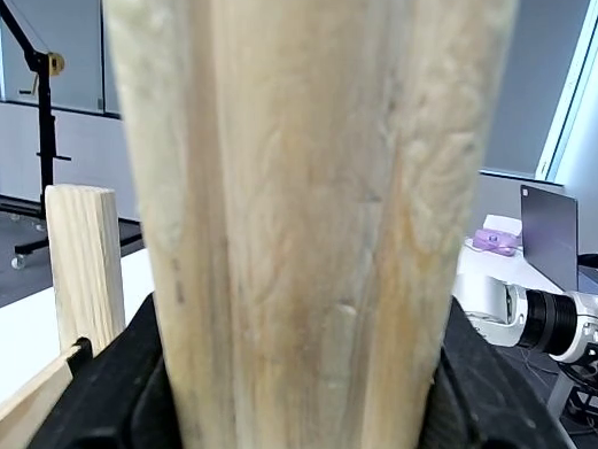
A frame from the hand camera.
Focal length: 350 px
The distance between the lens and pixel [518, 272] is 99 centimetres.
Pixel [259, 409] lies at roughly 6 centimetres from the camera.
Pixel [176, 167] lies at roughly 6 centimetres from the camera.
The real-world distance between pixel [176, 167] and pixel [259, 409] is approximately 4 centimetres.
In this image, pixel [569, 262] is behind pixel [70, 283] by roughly 59 centimetres.
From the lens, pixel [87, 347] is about 22 centimetres away.
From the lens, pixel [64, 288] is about 22 centimetres away.
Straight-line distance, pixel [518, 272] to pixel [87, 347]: 109 centimetres.
